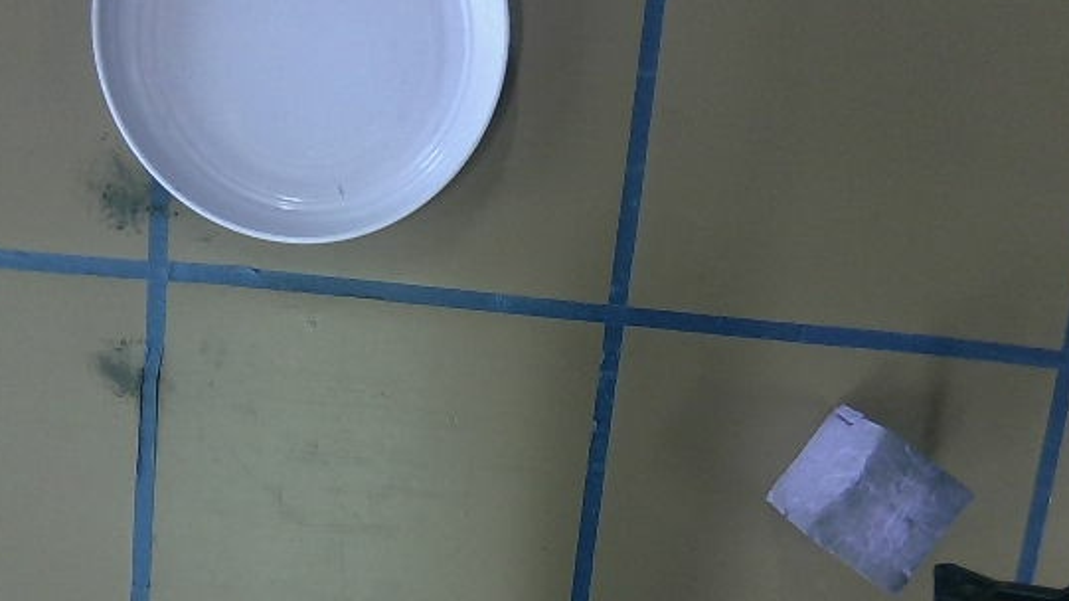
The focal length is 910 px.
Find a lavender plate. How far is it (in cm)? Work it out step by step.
Location: (303, 76)
Edge pixels: (99, 82), (502, 82)
Apparent span = 502 - 99 = 403 px
Real span ≈ 19.3 cm
Distance = focal length × real span / apparent span = 910 × 19.3 / 403 = 43.6 cm
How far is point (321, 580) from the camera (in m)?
0.502
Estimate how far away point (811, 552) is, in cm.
49.7
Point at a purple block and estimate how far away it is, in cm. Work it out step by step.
Location: (868, 495)
Edge pixels: (803, 448), (933, 548)
Apparent span = √((933 - 803)² + (548 - 448)²) = 164 px
Real span ≈ 7.8 cm
Distance = focal length × real span / apparent span = 910 × 7.8 / 164 = 43.3 cm
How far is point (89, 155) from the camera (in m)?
0.469
